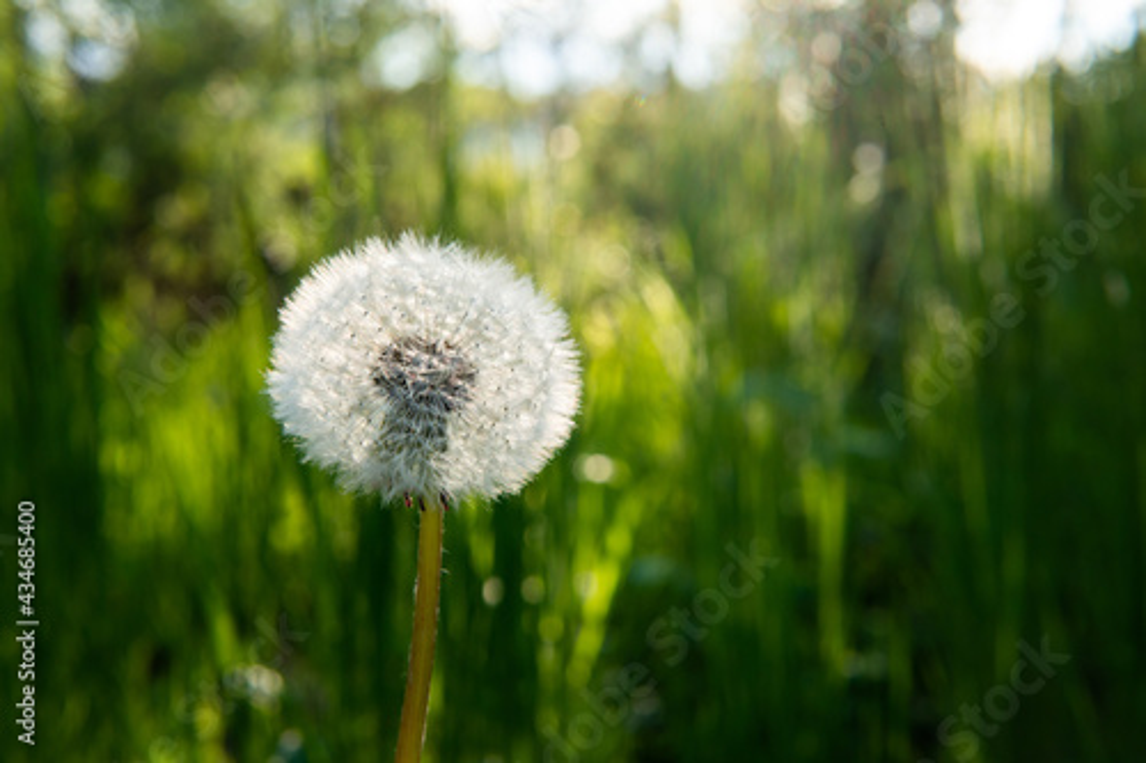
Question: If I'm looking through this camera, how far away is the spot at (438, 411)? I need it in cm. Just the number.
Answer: 25.7

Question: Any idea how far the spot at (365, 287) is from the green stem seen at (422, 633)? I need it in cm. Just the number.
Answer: 6.6

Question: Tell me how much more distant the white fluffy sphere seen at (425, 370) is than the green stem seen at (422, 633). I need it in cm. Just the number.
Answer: 3.7

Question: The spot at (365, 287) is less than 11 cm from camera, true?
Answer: no

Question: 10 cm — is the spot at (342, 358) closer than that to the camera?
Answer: no

